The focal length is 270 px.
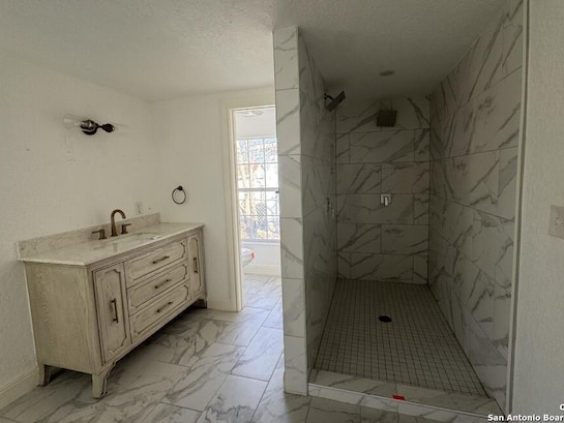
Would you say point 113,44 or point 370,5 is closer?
point 370,5

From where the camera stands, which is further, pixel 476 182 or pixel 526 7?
pixel 476 182

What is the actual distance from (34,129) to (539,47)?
2835 mm

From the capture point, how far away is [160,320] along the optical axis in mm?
2240

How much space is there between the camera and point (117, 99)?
2493 millimetres

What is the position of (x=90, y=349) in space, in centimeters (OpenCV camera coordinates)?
(-117, 85, 172)

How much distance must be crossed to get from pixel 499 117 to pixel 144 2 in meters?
1.81

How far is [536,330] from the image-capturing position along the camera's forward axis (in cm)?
104

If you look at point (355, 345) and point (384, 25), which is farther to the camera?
point (355, 345)

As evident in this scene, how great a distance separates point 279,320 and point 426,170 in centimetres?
227

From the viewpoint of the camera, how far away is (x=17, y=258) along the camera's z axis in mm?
1797

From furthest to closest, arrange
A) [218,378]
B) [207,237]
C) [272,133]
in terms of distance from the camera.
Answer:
[272,133], [207,237], [218,378]

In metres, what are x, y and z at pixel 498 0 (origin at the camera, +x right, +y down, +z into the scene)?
(1.04, -1.01, 1.21)

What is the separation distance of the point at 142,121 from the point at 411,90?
2712mm

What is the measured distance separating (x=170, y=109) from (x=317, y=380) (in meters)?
2.72

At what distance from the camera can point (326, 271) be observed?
2.46m

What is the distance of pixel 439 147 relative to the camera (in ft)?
8.13

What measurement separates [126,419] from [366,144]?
3109mm

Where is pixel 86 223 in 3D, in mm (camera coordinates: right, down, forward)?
(-1550, 99, 2221)

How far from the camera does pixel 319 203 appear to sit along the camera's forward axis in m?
2.10

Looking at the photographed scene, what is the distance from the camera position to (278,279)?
3.69 m

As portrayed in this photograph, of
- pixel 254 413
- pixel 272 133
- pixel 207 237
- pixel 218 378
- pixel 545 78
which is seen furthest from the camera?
pixel 272 133

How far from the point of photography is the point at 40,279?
1791 mm
